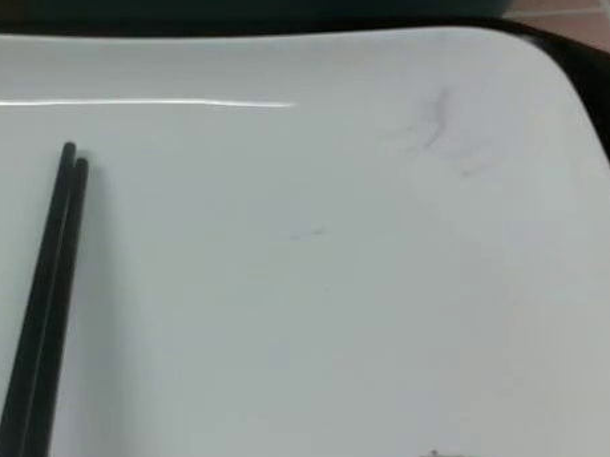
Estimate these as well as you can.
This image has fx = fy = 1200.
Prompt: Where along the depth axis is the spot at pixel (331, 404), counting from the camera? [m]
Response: 0.302

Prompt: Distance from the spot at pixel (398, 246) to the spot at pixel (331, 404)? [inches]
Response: 2.4

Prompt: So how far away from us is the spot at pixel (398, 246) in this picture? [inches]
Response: 13.6

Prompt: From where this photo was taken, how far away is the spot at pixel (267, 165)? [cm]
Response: 37.1

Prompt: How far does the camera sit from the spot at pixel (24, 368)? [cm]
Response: 30.4

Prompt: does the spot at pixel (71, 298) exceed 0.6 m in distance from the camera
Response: No.

